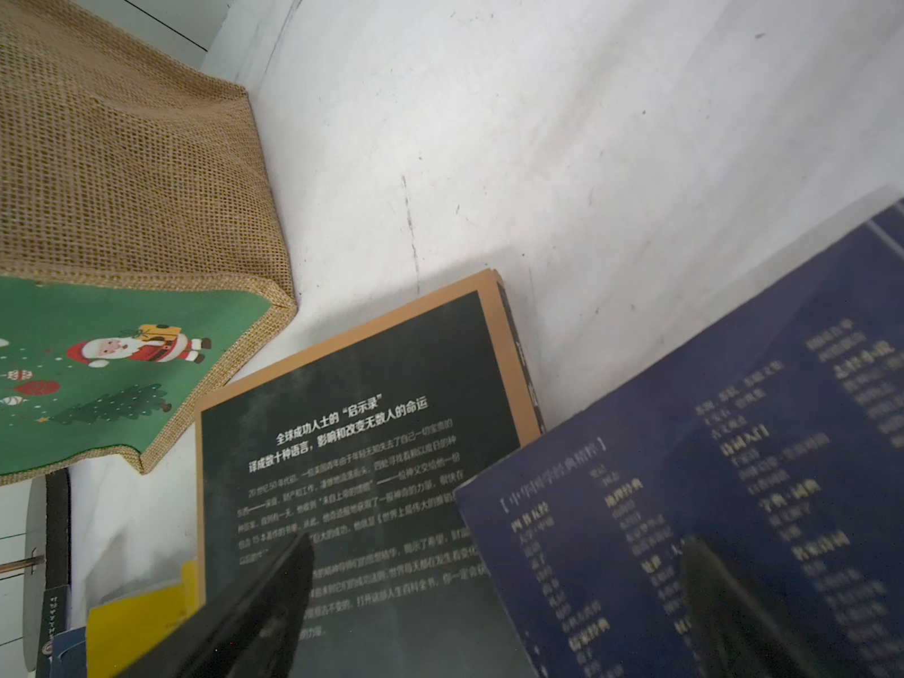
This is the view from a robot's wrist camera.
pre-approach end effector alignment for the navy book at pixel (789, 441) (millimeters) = 63 to the right and 33 up
